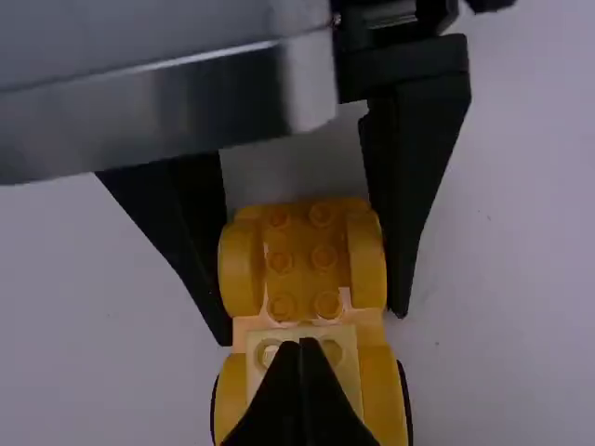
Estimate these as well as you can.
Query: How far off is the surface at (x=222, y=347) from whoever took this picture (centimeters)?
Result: About 14.0cm.
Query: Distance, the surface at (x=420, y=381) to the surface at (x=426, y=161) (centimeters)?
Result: About 7.7cm.
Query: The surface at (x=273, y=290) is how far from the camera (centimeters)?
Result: About 10.8cm.
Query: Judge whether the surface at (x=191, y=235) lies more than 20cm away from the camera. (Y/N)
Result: N.
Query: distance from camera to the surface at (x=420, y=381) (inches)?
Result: About 5.0in.
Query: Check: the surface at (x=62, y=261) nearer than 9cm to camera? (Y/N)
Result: N.
